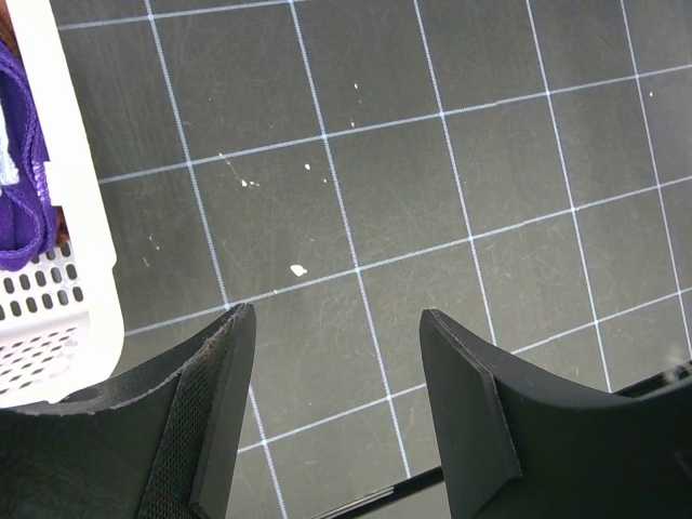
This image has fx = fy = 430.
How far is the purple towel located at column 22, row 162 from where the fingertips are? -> ~19.2 centimetres
